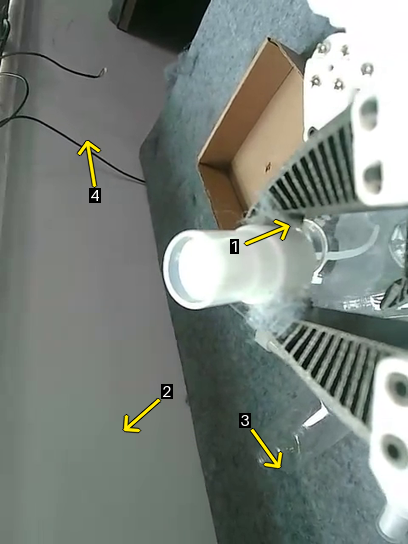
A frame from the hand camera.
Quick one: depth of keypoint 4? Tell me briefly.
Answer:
The range from the camera to keypoint 4 is 29.1 inches.
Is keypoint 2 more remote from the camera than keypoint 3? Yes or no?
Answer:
yes
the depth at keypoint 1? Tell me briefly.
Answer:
In this image, the depth of keypoint 1 is roughly 4.6 inches.
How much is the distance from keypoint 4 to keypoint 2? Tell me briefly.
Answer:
Measured point to point, keypoint 4 and keypoint 2 are 21.0 inches apart.
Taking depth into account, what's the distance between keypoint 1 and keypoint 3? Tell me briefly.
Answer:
The segment joining keypoint 1 and keypoint 3 has a length of 12.6 inches.
